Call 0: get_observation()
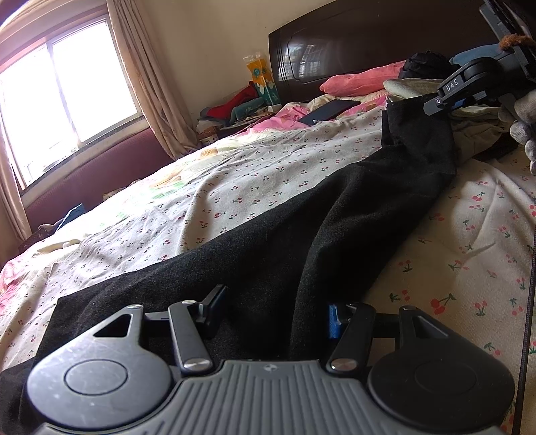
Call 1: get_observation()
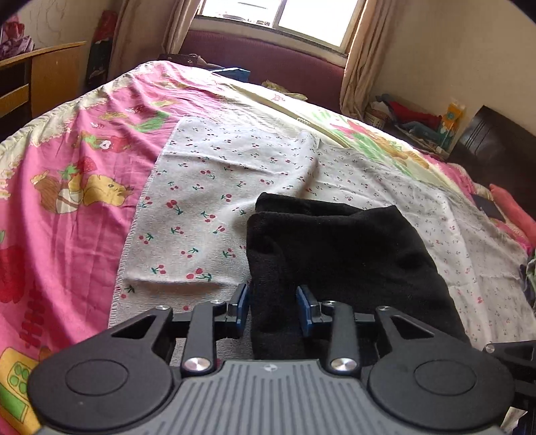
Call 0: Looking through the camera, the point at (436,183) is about 20 centimeters away.
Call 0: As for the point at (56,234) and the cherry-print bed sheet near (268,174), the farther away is the point at (56,234).
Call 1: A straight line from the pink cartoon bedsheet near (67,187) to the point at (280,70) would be 198 centimeters long.
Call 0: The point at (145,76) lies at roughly 160 centimeters from the camera.
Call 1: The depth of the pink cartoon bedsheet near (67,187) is 20 centimeters.
